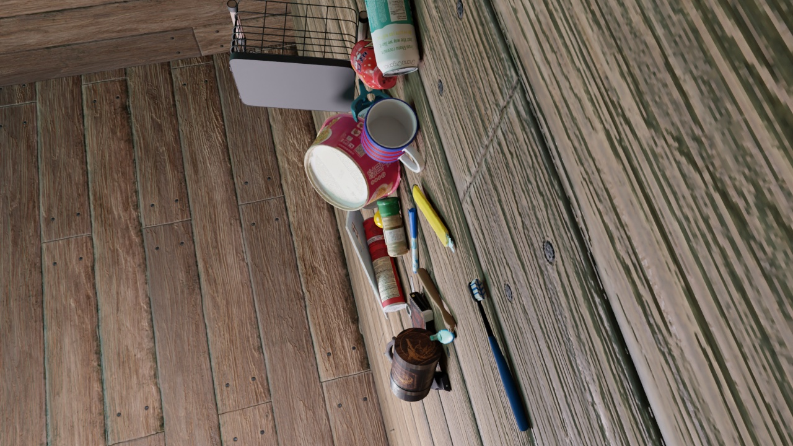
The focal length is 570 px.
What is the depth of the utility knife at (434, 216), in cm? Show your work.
Edges: (412, 186), (454, 251)
Physical size across the view ≈ 10.9 cm
Size in pixels = √((454 - 412)² + (251 - 186)²) = 77 px
Distance from the camera = focal length · physical size / size in pixels = 570 · 10.9 / 77 = 80.7 cm
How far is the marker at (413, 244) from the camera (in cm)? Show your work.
Edges: (412, 207), (416, 273)
Physical size across the view ≈ 11.3 cm
Size in pixels = √((416 - 412)² + (273 - 207)²) = 66 px
Distance from the camera = focal length · physical size / size in pixels = 570 · 11.3 / 66 = 97.6 cm
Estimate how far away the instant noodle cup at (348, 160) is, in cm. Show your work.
Edges: (327, 118), (395, 192)
Physical size across the view ≈ 17.7 cm
Size in pixels = √((395 - 327)² + (192 - 118)²) = 100 px
Distance from the camera = focal length · physical size / size in pixels = 570 · 17.7 / 100 = 100.9 cm
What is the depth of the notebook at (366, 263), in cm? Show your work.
Edges: (359, 210), (379, 306)
Physical size across the view ≈ 22.7 cm
Size in pixels = √((379 - 359)² + (306 - 210)²) = 98 px
Distance from the camera = focal length · physical size / size in pixels = 570 · 22.7 / 98 = 132.0 cm
